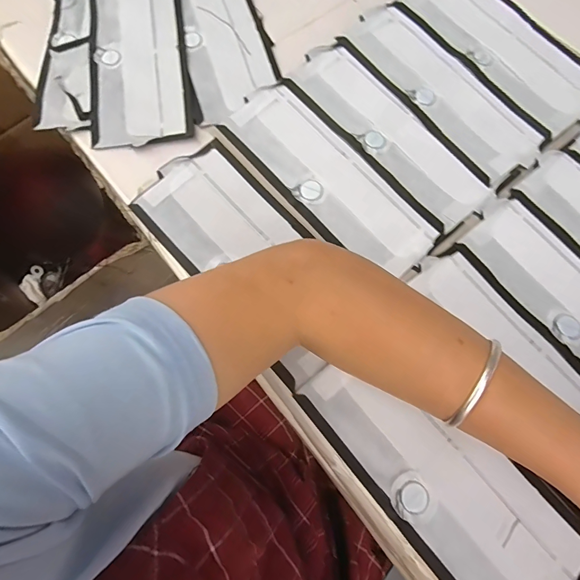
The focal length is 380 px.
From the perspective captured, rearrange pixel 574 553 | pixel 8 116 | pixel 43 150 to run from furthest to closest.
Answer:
pixel 43 150, pixel 8 116, pixel 574 553

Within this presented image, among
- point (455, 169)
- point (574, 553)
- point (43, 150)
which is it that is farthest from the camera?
point (43, 150)

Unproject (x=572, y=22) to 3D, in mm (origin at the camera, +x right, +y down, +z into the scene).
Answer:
(350, -332, 468)

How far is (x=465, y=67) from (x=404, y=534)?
44.4 centimetres

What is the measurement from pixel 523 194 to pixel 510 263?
0.242 feet

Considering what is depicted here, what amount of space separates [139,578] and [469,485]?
0.789 feet

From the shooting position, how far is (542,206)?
1.172 feet

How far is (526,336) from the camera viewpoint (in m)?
0.33

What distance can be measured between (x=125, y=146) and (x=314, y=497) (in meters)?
0.45

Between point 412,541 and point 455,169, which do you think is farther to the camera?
point 455,169

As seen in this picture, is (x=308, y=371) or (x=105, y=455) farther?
(x=308, y=371)

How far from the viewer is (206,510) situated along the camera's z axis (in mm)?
245

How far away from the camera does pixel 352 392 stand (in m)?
0.31

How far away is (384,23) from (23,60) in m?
0.40

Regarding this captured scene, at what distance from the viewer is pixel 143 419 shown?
0.17m

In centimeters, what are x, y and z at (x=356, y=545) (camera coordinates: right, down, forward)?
(8.2, 31.9, 47.2)

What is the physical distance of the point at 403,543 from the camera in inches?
11.07

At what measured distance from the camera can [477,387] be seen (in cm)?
21.7

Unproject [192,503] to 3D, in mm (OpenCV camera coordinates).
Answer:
(-62, 136, 240)

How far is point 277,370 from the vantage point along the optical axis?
320 mm

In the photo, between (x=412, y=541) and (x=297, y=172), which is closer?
(x=412, y=541)

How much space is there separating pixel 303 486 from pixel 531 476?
24.3 cm

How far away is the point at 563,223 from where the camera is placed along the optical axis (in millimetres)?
352
